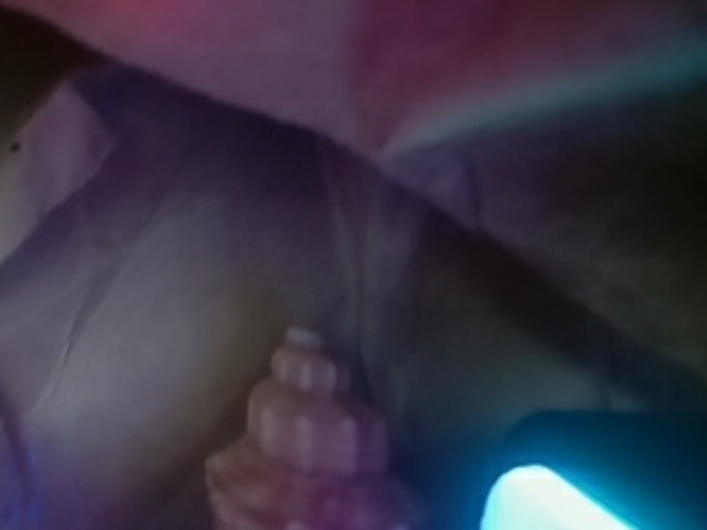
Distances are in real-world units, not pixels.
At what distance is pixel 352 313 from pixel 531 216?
0.090 ft

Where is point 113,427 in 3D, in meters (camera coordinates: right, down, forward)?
(-0.032, 0.022, 0.093)

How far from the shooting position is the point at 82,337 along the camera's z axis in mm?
92

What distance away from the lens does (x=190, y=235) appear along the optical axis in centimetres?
9.7

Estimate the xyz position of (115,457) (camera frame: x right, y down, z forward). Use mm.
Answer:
(-32, 27, 94)

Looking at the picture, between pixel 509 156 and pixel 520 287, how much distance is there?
1.8 centimetres

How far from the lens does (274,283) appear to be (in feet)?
0.326

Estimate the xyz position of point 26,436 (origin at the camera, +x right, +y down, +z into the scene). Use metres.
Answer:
(-0.044, 0.024, 0.091)

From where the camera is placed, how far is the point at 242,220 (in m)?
0.099

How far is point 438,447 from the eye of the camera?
99 mm

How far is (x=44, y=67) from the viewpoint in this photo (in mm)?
96

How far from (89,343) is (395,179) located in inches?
1.85

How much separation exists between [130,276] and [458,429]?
0.049 meters

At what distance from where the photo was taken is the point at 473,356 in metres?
0.101

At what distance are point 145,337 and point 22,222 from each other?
2.3 centimetres

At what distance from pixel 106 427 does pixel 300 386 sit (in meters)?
0.028

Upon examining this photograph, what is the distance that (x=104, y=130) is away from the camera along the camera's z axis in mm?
93

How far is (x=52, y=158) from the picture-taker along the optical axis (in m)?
0.091
